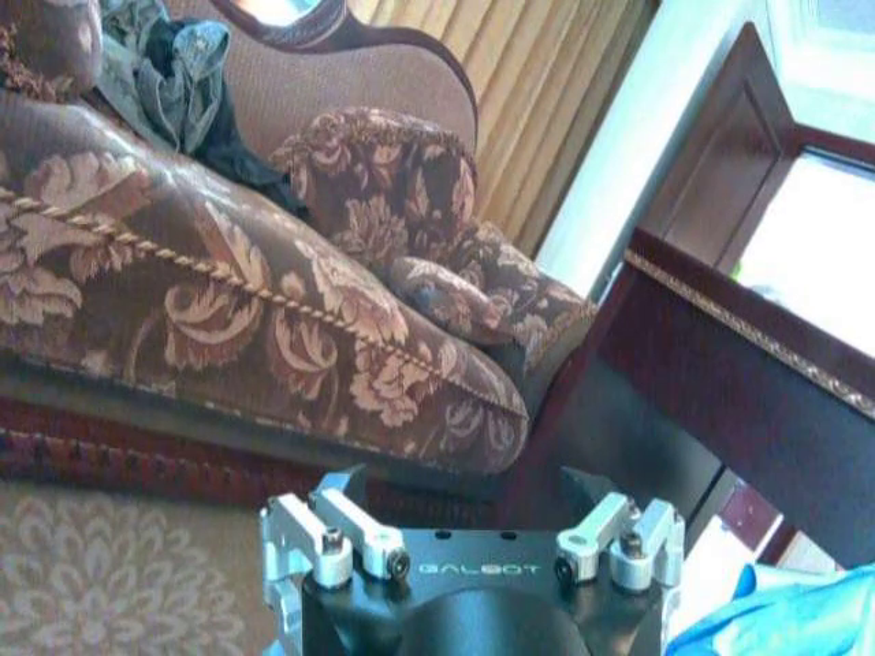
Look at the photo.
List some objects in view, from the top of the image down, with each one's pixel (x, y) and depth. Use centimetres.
beige curtain: [544, 74], 298.3 cm
blue denim clothing: [174, 105], 97.7 cm
floral throw pillow: [443, 297], 125.0 cm
brown floral sofa: [399, 324], 96.5 cm
dark wooden cabinet: [685, 377], 64.9 cm
beige floral rug: [82, 571], 70.8 cm

